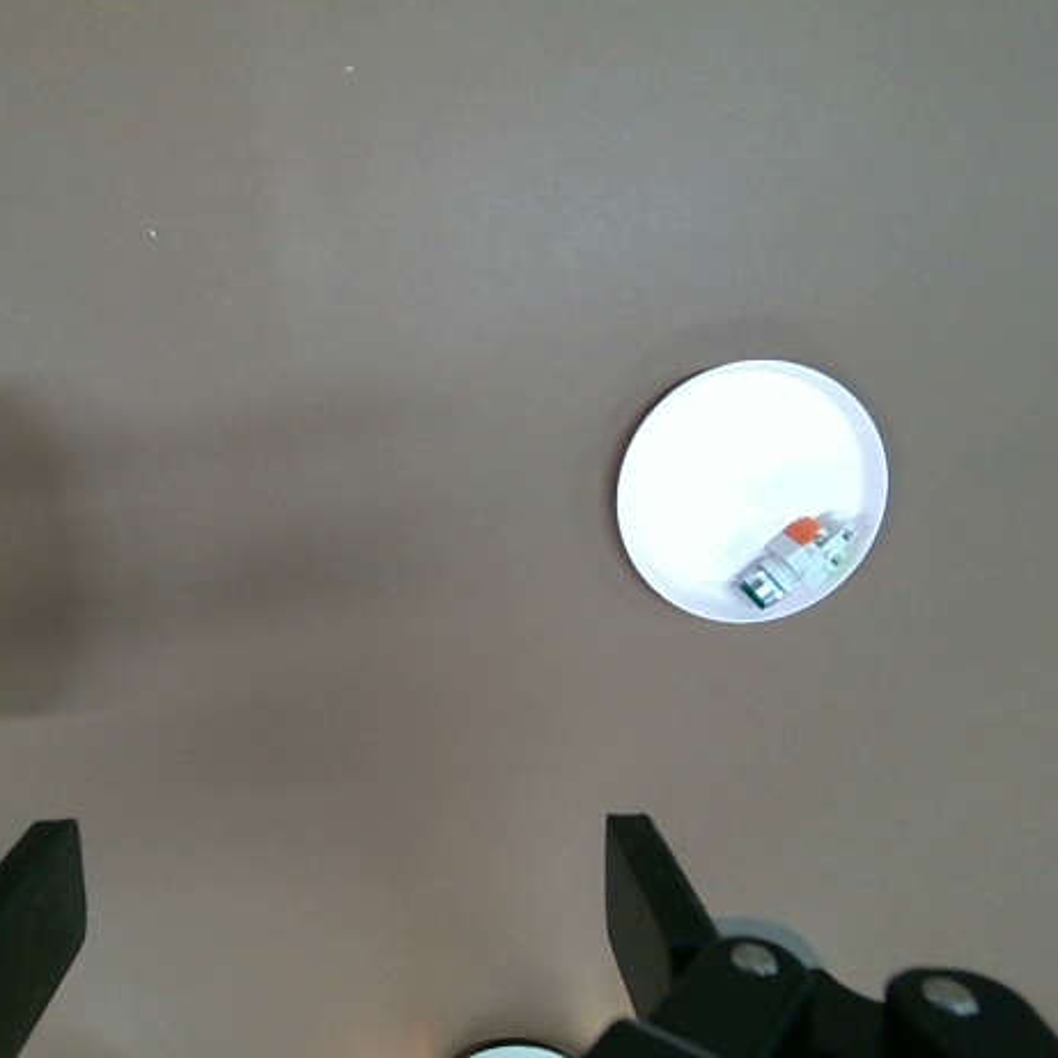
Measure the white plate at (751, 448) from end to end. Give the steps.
Actual size ~ 18.6 cm
Opposite edges: (618, 492), (887, 492)
Apparent size = 887 - 618 = 269 px
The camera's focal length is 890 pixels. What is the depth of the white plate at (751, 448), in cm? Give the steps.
Depth = focal length * actual size / apparent size = 890 * 18.6 / 269 = 61.5 cm
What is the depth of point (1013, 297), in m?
0.591
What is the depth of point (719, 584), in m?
0.637
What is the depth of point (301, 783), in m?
0.686
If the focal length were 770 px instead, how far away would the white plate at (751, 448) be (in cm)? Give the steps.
Depth = focal length * actual size / apparent size = 770 * 18.6 / 269 = 53.2 cm
